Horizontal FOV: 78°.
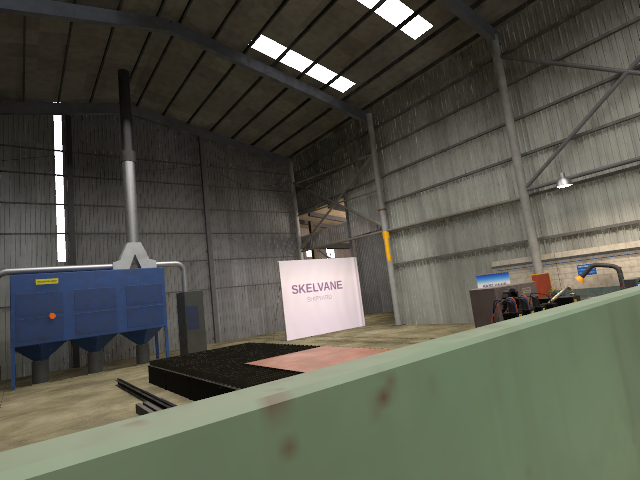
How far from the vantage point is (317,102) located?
2258.4 cm

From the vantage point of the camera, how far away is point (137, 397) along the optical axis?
33.990 ft

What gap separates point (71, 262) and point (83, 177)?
182.86 inches

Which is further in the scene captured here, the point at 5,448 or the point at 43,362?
the point at 43,362

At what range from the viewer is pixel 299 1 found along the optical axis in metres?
15.872

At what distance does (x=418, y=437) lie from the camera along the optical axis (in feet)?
0.662

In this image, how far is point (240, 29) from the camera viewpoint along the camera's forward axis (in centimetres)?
1740.9

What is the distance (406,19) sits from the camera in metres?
16.513

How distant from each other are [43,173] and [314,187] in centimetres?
1553.9

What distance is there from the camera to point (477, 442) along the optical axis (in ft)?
0.751

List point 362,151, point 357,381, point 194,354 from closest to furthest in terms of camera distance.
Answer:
point 357,381 < point 194,354 < point 362,151

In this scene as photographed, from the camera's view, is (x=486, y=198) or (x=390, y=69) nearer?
(x=486, y=198)

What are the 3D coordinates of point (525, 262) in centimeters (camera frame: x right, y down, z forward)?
(816.1, 89.4, 1576.5)

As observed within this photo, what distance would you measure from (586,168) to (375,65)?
1043.3 centimetres

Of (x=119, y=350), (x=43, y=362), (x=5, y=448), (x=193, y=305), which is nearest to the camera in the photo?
(x=5, y=448)

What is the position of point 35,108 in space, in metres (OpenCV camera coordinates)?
(-14.416, -6.663, 20.116)

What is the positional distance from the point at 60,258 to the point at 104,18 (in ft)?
38.064

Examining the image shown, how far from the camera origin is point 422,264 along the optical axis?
20238 millimetres

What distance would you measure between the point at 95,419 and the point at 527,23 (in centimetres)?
1965.8

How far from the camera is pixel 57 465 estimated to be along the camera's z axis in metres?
0.116

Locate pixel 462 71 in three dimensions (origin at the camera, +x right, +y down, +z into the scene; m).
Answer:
(6.574, -7.773, 18.314)

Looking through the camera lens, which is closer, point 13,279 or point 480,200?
point 13,279

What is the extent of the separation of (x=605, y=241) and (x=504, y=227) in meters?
3.687
